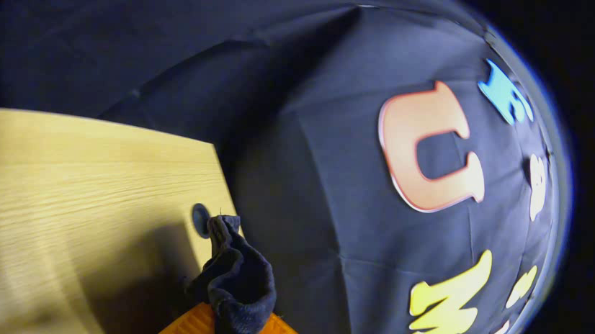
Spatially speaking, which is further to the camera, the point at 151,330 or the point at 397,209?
the point at 397,209

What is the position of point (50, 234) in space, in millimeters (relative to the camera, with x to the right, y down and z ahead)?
(-144, 39, 71)

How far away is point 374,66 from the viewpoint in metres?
0.44

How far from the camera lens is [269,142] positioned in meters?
0.43

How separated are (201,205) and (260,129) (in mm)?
209

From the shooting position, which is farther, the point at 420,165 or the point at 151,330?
the point at 420,165

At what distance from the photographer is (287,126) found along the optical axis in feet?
1.40

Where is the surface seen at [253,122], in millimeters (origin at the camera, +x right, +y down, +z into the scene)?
(-82, -100, 439)

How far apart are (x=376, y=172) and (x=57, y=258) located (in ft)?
1.53

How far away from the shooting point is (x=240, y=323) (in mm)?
74

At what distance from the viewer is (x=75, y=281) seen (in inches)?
2.89

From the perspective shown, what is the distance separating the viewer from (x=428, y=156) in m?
0.44

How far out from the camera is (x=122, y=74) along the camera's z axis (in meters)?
0.34

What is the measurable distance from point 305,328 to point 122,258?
45.5 centimetres

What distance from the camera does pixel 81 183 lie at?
11.3cm

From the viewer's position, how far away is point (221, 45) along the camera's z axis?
1.358 feet

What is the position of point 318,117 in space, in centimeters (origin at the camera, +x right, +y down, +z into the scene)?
(4.3, -10.6, 42.9)

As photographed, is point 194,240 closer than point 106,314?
No

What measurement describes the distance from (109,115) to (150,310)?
0.50m

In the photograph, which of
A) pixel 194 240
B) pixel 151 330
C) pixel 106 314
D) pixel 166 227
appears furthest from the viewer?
pixel 194 240

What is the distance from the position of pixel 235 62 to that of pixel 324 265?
50.2 centimetres

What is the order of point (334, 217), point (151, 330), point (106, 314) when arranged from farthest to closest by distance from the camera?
point (334, 217) > point (151, 330) > point (106, 314)

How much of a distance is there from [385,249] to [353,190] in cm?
15.0
